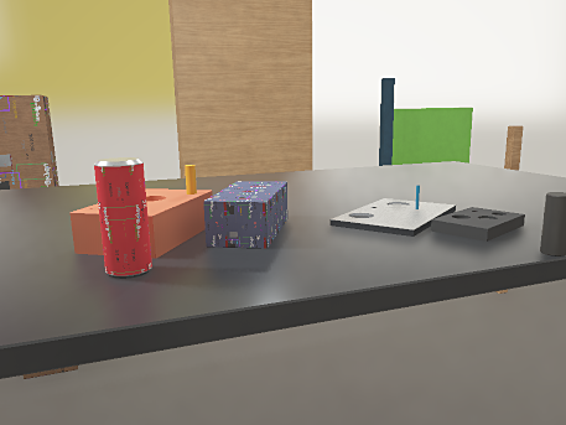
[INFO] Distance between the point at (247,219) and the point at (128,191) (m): 0.179
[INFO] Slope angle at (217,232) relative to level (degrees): 90
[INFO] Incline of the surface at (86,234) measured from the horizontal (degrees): 90
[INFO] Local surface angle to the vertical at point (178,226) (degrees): 0
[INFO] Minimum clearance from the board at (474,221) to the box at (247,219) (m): 0.232
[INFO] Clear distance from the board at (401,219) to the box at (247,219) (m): 0.075
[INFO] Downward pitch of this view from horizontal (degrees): 12
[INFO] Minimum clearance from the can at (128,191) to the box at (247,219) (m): 0.103
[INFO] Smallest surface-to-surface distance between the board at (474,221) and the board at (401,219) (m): 0.011
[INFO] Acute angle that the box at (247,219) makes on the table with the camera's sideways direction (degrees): 81
